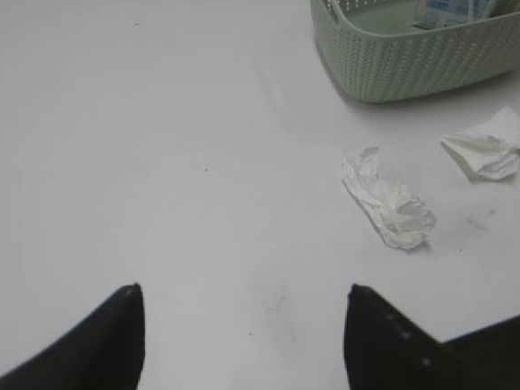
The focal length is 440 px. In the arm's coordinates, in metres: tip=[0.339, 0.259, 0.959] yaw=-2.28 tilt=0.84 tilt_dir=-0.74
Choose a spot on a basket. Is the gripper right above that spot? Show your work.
Basket: at (394, 61)
Going straight down, the gripper lands at: (227, 386)
Gap right in the picture ~ 0.126 m
Gap up in the picture ~ 0.236 m
Picture right, in the arm's axes = (cos(yaw), sin(yaw)) = (cos(-2.28), sin(-2.28)) = (-0.651, -0.759)
Picture up, in the arm's axes = (-sin(yaw), cos(yaw)) = (0.759, -0.651)
Move = gap right * picture right + gap up * picture up = 0.126 * (-0.651, -0.759) + 0.236 * (0.759, -0.651) = (0.097, -0.249) m
Goal = tip + move = (0.339, 0.259) + (0.097, -0.249) = (0.436, 0.010) m
Length of the move = sqrt(0.097**2 + (-0.249)**2) = 0.267 m
Lined up (within 0.02 m)? 0.267 >= 0.02, so no
